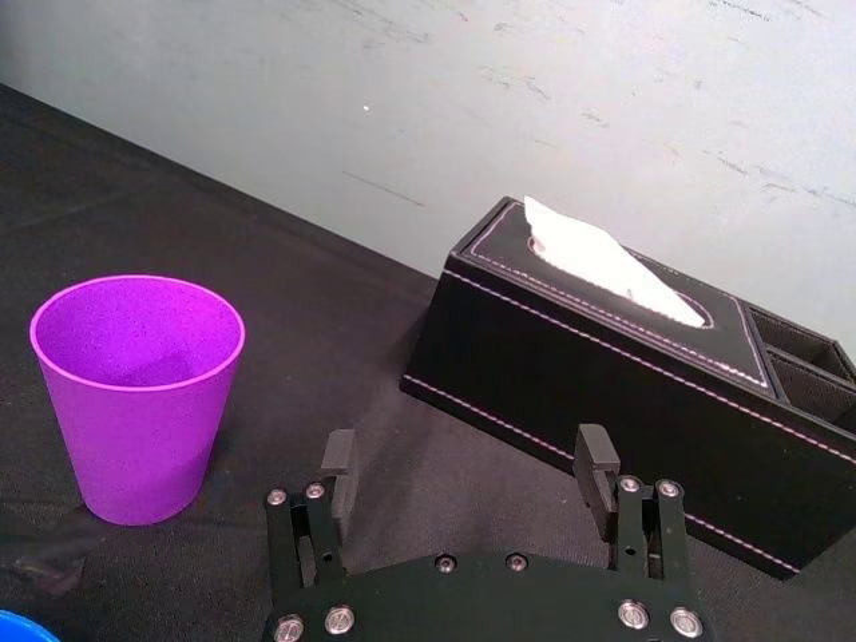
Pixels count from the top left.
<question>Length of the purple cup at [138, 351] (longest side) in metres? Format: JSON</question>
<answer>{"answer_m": 0.09}</answer>
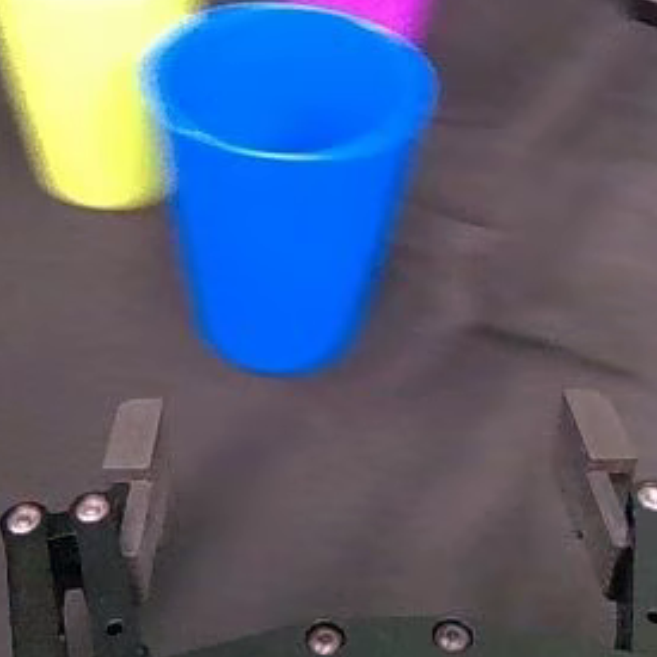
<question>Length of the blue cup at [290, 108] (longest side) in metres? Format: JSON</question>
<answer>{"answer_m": 0.09}</answer>
